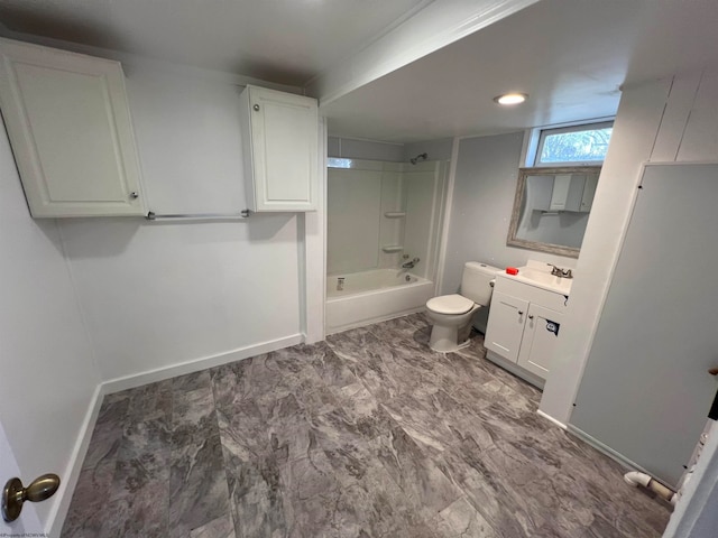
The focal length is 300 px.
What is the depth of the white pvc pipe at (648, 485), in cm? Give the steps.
Opposite edges: (624, 473), (677, 499)
Physical size ≈ 29.9 cm
Size in pixels = √((677 - 624)² + (499 - 473)²) = 59 px
Distance from the camera = focal length · physical size / size in pixels = 300 · 29.9 / 59 = 152.0 cm
